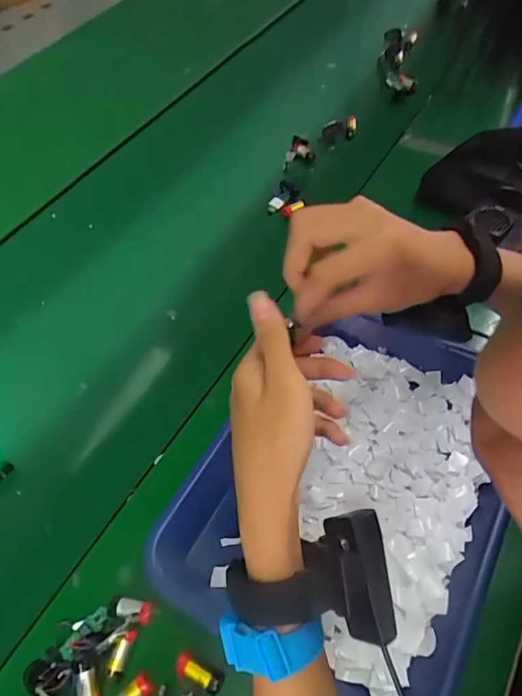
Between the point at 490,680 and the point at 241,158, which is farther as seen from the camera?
the point at 241,158

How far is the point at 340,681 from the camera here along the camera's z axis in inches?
13.61

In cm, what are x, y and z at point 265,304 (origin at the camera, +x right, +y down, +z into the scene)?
(0.3, -2.8, 29.9)

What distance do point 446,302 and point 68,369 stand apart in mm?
678

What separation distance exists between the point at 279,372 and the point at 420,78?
78.8cm

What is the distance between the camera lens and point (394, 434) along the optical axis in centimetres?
45.3

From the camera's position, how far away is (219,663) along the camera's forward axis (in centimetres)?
37.5

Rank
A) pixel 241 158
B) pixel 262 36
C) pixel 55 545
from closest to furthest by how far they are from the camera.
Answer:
pixel 55 545 < pixel 262 36 < pixel 241 158

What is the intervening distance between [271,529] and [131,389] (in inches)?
28.47

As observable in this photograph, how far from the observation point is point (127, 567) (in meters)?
0.418

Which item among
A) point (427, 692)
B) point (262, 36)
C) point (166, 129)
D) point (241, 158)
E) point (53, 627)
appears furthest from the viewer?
point (241, 158)

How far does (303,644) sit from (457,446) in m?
0.262

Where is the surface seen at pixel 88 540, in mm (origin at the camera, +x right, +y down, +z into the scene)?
(-255, 283, 690)

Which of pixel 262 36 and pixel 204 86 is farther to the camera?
pixel 262 36

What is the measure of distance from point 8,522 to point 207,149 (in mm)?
884

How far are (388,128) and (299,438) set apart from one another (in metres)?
0.705

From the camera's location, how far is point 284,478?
0.270m

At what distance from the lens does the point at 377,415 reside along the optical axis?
46.5 cm

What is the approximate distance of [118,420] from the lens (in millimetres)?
945

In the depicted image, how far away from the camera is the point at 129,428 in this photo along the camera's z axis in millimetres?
974

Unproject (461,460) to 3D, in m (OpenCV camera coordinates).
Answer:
(0.184, 0.103, 0.430)

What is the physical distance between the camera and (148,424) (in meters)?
0.999
